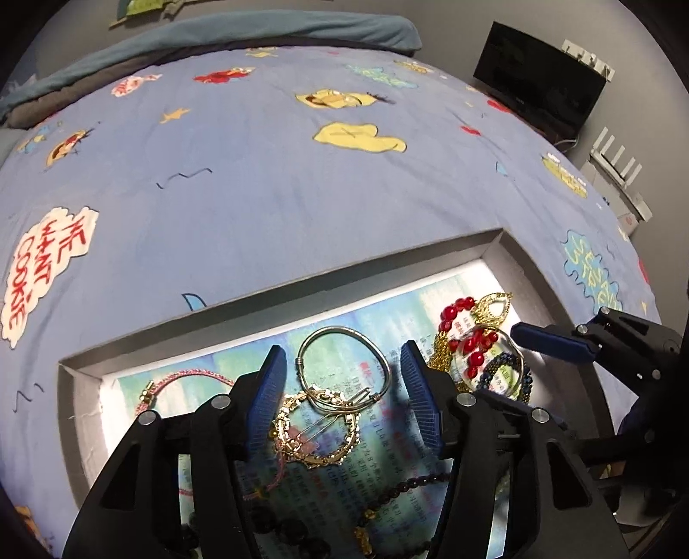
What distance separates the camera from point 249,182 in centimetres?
19.4

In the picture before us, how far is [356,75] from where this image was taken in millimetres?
425

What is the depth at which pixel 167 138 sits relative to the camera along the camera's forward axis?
22.7 centimetres

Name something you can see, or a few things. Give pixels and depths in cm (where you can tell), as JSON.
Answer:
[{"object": "bedspread", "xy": [259, 179], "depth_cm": 19.7}, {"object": "grey tray", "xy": [275, 297], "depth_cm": 11.8}, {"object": "silver bangle", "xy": [345, 360]}]

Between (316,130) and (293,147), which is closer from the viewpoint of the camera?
(293,147)

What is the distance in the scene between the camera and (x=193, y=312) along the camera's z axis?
101 millimetres

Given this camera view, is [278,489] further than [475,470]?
Yes

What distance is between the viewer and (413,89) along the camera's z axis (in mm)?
427

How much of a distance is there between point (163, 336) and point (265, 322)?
5.2 cm

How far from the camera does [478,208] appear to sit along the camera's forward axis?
0.729 ft

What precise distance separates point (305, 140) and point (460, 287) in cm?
20.3

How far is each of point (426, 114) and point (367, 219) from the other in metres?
0.30

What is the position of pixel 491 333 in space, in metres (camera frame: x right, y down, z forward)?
(0.094, 0.031, 0.150)

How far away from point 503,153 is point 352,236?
336 mm

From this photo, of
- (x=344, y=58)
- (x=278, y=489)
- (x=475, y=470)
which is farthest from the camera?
(x=344, y=58)

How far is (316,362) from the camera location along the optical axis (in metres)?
0.13

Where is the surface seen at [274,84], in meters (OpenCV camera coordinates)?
(-0.118, -0.340, 0.344)

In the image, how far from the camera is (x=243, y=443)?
0.06m
